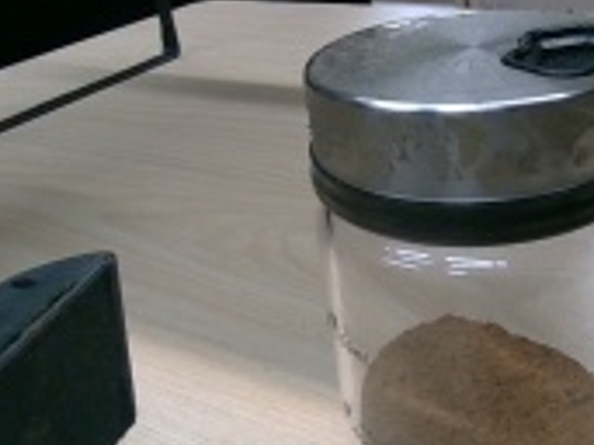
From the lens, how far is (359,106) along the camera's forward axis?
0.106m

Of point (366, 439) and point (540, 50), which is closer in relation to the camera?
point (540, 50)

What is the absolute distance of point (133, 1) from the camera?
1249 millimetres

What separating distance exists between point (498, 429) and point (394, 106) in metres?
0.056

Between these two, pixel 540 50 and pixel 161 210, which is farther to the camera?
pixel 161 210

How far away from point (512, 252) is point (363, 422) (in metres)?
0.048

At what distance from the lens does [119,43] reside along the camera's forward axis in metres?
0.621

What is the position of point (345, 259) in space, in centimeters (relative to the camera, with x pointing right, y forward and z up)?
(0.8, 12.2, -0.6)

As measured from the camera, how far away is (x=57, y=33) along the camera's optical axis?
1.160 meters

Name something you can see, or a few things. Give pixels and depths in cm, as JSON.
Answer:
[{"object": "brown powder jar", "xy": [481, 314], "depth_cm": 11.0}]

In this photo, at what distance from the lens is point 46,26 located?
3.763 ft

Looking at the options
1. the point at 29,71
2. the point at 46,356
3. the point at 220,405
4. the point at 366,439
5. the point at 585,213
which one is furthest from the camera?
the point at 29,71

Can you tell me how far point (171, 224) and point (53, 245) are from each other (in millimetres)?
48

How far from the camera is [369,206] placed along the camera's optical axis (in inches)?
4.35

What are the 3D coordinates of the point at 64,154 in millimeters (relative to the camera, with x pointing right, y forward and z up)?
(-120, 421, 36)

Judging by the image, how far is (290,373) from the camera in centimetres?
22.5

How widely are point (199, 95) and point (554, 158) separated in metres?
0.395

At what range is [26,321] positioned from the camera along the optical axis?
0.078 m
